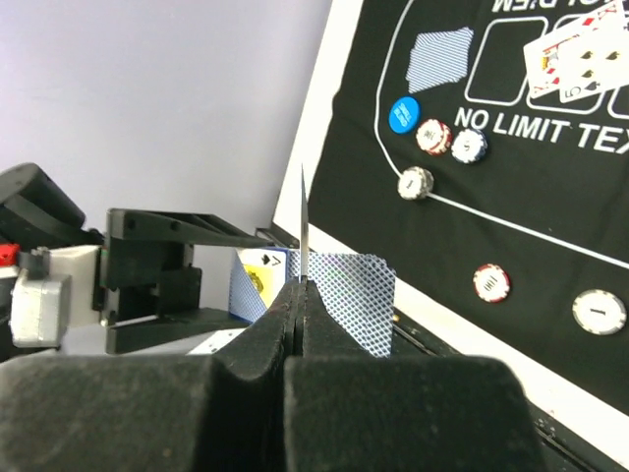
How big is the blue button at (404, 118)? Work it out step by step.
Real size ~ 5.1 cm
Opposite edges: (404, 96), (404, 132)
Size in pixels = 132 - 96 = 36 px
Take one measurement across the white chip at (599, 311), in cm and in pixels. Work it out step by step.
Real size ~ 4.0 cm
Opposite edges: (599, 290), (599, 334)
Size in pixels = 334 - 290 = 44 px
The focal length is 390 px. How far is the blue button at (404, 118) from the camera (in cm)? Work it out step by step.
Distance from the camera = focal length * real size / size in pixels = 390 * 5.1 / 36 = 55.2 cm
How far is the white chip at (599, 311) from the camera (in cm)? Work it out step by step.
Distance from the camera = focal length * real size / size in pixels = 390 * 4.0 / 44 = 35.5 cm
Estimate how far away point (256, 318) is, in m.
0.31
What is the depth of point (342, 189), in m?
0.64
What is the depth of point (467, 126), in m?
0.47
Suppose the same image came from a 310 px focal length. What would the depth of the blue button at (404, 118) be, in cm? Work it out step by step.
Distance from the camera = focal length * real size / size in pixels = 310 * 5.1 / 36 = 43.9 cm
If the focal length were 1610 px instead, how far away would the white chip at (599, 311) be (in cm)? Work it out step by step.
Distance from the camera = focal length * real size / size in pixels = 1610 * 4.0 / 44 = 146.4 cm
